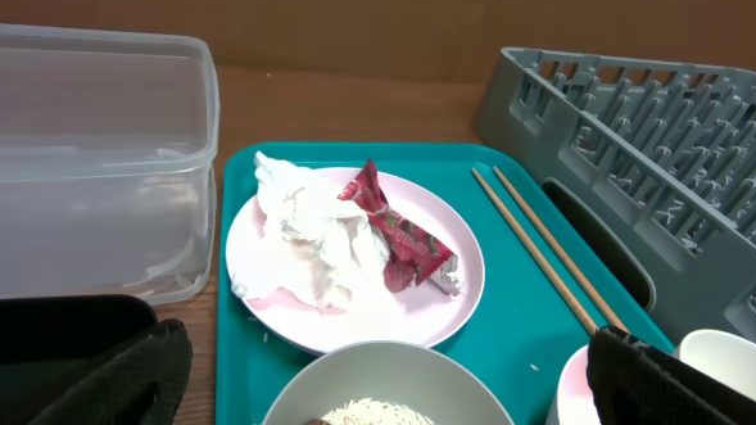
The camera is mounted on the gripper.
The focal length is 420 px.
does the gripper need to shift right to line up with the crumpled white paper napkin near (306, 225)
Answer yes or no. No
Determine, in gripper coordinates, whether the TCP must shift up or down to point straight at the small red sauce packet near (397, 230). For pointing at the small red sauce packet near (397, 230), the required vertical shift in the gripper's frame is down.
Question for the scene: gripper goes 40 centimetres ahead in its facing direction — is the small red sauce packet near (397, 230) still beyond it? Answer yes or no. No
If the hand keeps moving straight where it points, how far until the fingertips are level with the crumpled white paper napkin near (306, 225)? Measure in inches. The crumpled white paper napkin near (306, 225): 7.3 inches.
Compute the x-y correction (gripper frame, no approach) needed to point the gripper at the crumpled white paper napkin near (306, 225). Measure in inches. Move the gripper 2.4 inches to the left and 3.0 inches down.
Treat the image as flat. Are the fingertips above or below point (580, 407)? In the image, the fingertips are above point (580, 407).
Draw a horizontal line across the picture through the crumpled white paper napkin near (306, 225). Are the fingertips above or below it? The fingertips appear below the crumpled white paper napkin near (306, 225) in the picture.
